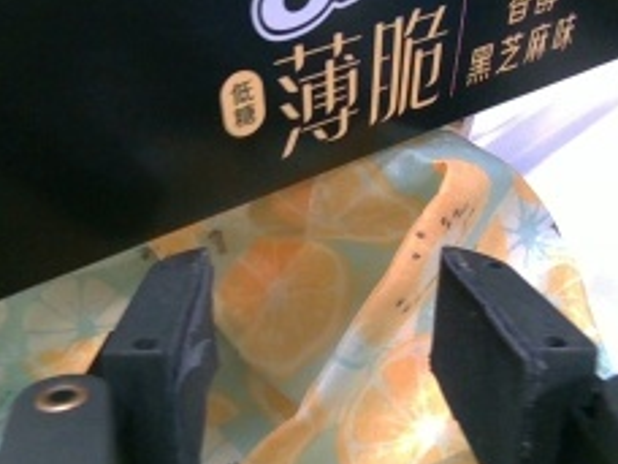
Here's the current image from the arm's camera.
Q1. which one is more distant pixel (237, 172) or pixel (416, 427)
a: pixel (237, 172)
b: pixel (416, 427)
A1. b

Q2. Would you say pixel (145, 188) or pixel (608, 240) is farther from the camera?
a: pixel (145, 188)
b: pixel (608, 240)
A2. b

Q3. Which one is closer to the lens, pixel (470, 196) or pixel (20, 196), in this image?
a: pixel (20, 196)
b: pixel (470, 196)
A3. a

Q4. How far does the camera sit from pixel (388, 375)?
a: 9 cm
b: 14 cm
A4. b

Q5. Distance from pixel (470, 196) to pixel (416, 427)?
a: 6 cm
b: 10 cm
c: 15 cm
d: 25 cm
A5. a

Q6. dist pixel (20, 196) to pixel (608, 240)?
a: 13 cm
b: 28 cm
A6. b

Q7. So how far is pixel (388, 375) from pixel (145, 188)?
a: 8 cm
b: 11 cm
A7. a

